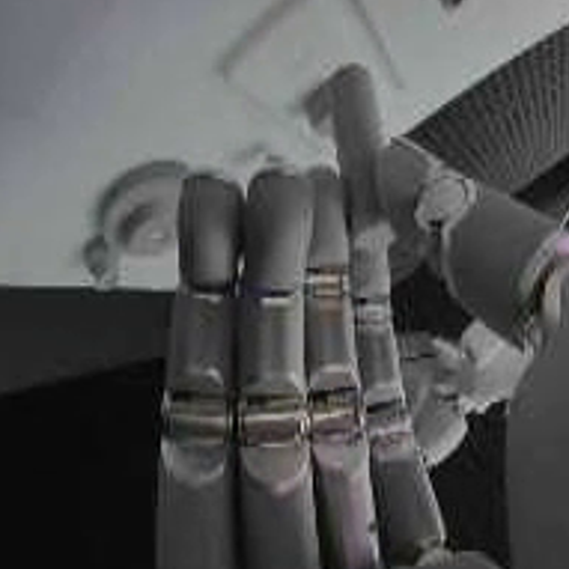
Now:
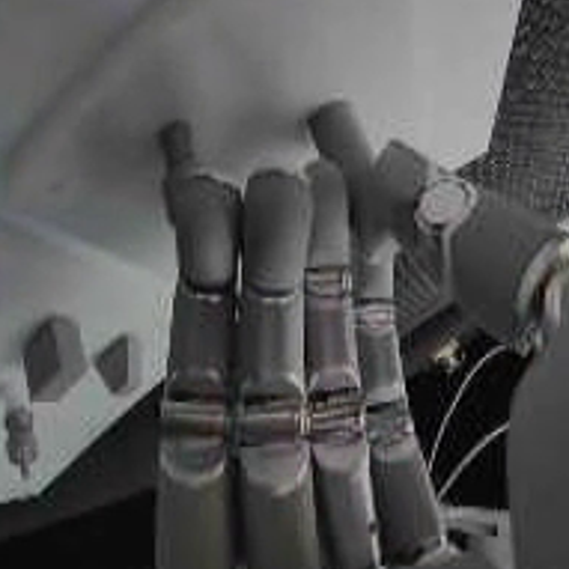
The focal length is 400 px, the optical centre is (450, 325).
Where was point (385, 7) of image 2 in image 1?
out of view
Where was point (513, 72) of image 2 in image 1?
out of view
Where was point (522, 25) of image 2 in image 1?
out of view
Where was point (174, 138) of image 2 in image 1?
out of view
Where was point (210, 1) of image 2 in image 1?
out of view
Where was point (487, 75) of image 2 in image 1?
out of view
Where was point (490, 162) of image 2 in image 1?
out of view
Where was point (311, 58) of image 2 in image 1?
out of view
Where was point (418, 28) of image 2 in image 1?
out of view
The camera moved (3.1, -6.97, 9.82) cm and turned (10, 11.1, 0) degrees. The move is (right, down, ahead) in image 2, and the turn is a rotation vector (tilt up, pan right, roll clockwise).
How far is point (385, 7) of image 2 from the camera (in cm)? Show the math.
In image 1: out of view, so can't triangulate
Depth by eye ≈ 10.3 cm
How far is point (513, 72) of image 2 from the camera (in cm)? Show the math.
In image 1: out of view, so can't triangulate
Depth by eye ≈ 18.4 cm
